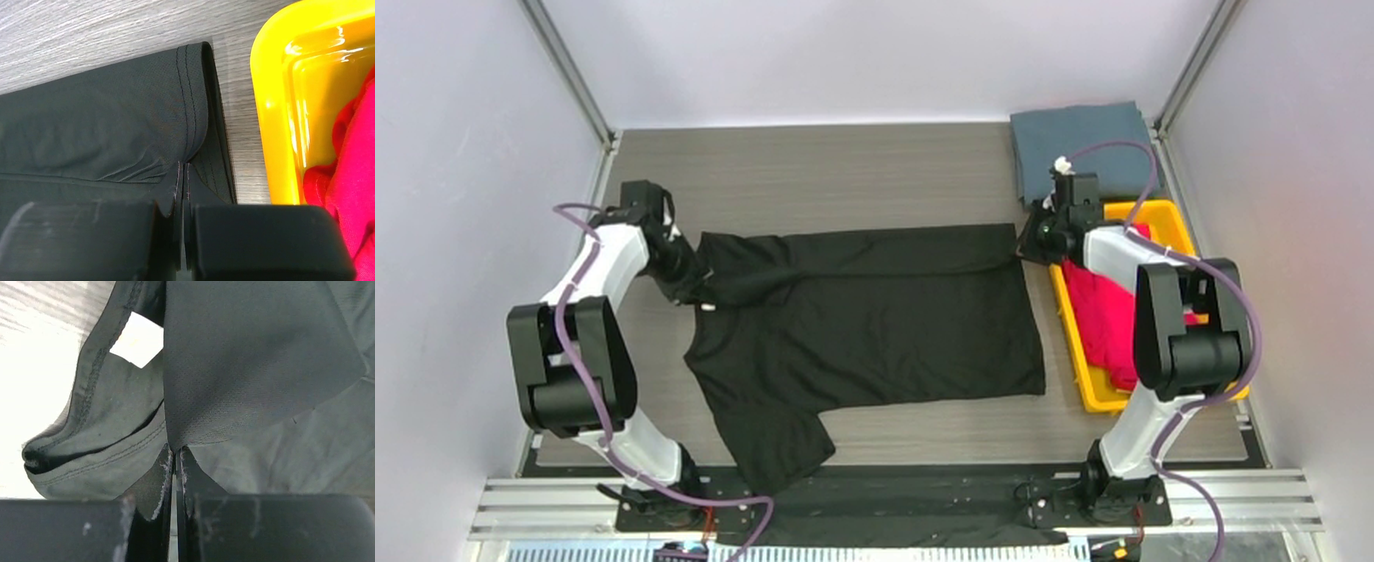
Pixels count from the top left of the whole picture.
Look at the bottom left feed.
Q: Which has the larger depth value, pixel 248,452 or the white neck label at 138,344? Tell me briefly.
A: Pixel 248,452 is further.
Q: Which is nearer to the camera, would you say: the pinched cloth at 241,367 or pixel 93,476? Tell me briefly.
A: Should be the pinched cloth at 241,367.
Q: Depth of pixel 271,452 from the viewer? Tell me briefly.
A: It's about 28.8 centimeters away.
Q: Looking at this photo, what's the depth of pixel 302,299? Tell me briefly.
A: Somewhere near 18.7 centimeters.
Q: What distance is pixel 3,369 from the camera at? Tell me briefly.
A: Roughly 15.3 centimeters from the viewpoint.
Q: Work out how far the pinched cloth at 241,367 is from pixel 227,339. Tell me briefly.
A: Estimated: 1.9 centimeters.
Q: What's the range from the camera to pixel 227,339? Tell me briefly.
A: Pixel 227,339 sits about 17.5 centimeters away.
